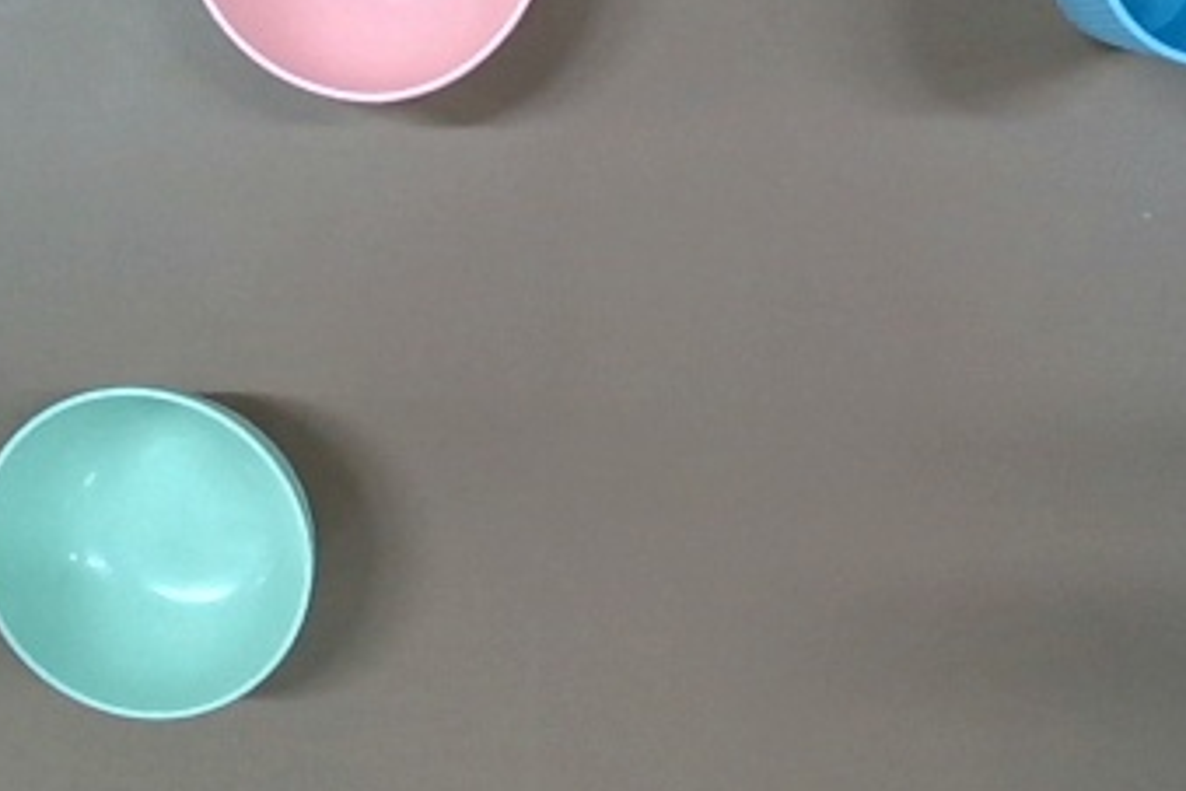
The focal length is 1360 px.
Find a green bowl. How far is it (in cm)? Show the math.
Pixel: (148, 551)
Edges: (143, 390), (143, 719)
Apparent size = 719 − 390 = 329 px
True size ≈ 13.2 cm
Depth = focal length × true size ÷ apparent size = 1360 × 13.2 ÷ 329 = 54.6 cm
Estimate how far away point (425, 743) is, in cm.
59.4
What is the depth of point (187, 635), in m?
0.569
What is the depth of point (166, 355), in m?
0.571
